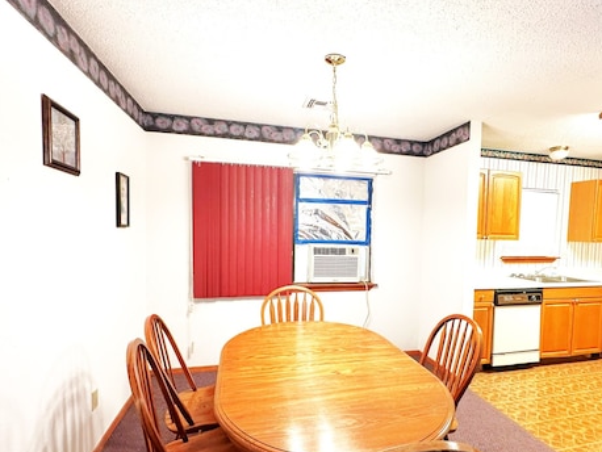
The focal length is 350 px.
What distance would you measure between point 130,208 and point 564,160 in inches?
186

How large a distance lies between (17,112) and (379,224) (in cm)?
285

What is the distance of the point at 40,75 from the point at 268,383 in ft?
5.29

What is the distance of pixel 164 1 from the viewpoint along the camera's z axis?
5.35 feet

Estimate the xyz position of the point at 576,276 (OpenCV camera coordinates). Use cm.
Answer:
(344, 64, 392)

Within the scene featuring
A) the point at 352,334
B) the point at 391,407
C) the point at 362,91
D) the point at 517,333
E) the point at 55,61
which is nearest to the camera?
the point at 391,407

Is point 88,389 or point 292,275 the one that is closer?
point 88,389

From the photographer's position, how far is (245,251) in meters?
3.29

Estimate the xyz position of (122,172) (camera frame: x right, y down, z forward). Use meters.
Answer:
(-1.24, -0.36, 2.64)

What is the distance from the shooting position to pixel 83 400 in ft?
6.38

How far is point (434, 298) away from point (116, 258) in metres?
2.79

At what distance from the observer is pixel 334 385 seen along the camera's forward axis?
1386mm

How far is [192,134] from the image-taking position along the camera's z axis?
3.28 m

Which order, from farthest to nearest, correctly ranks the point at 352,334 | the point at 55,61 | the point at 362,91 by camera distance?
the point at 362,91
the point at 352,334
the point at 55,61

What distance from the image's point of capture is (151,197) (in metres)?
3.24

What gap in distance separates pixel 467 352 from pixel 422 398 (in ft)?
1.48

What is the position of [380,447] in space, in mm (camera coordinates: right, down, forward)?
(244, 671, 974)

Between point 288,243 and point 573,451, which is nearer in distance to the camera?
point 573,451

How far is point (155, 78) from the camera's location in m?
2.47

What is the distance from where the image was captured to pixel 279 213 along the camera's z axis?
3342 mm

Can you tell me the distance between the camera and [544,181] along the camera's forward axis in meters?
3.95

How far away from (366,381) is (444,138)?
2672 millimetres

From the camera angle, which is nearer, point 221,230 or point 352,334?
point 352,334
